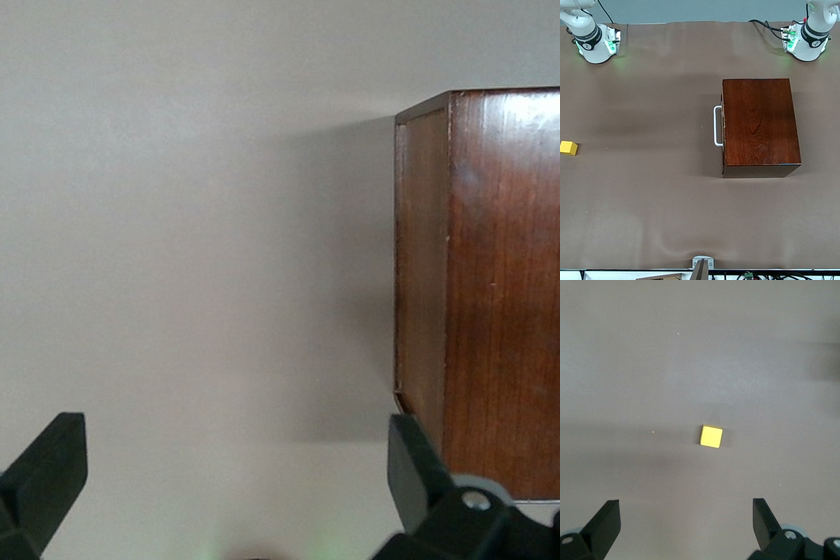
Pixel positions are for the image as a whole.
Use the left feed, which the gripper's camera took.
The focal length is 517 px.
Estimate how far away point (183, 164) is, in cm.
61.3
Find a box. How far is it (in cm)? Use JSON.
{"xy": [559, 293], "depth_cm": 40.5}
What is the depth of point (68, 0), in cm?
59.0
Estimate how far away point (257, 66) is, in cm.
59.2
